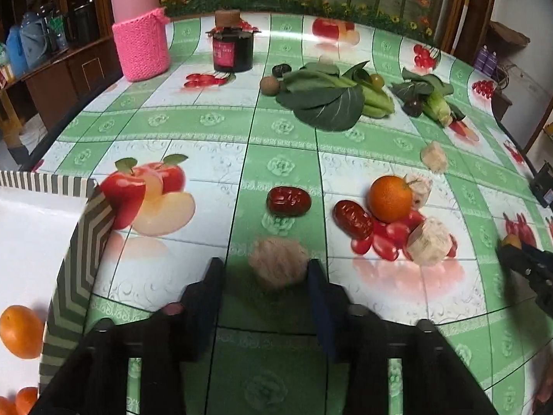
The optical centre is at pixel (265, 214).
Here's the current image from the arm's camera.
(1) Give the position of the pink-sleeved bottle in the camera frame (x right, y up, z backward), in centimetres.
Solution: (-16.5, 23.2, -22.0)
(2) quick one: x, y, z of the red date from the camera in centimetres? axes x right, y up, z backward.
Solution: (1.5, 0.5, -14.0)
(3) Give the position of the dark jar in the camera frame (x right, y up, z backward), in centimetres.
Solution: (-4.0, 20.5, -26.0)
